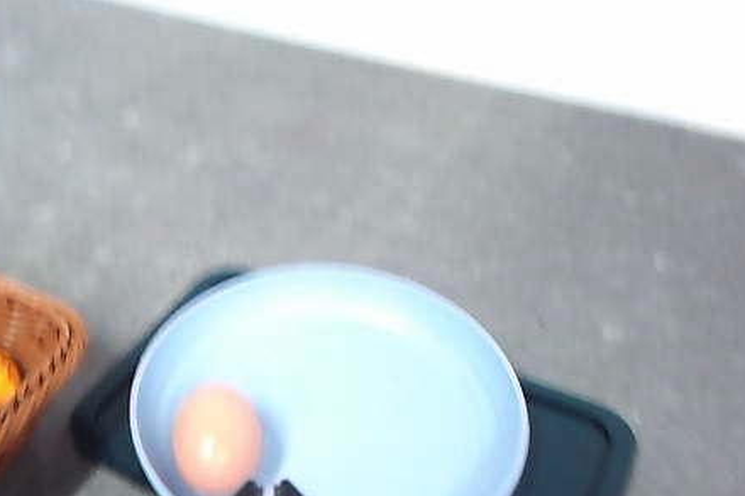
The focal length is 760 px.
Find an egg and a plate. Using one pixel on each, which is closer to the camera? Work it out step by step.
Egg: pixel (219, 427), depth ≈ 35.8 cm
Plate: pixel (388, 398), depth ≈ 41.7 cm
Compare the depths: 35.8 < 41.7
Closer: egg
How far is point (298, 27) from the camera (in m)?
0.77
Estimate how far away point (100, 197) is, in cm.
57.5
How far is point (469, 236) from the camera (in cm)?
54.1
